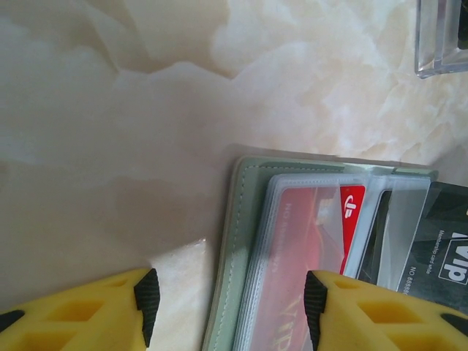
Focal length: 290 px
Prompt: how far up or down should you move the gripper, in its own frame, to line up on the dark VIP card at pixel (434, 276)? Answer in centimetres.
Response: down 5.8

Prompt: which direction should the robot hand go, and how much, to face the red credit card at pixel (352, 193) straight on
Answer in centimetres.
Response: right 5.2, then up 1.1

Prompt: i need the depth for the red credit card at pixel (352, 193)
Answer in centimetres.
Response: 12.4

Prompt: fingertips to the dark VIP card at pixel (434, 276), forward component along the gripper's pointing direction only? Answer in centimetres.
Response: 6.1

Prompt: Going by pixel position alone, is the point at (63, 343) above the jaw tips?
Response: no

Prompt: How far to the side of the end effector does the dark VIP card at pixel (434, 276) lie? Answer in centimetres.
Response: right 12.4

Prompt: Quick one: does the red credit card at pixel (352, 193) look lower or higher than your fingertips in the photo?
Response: higher

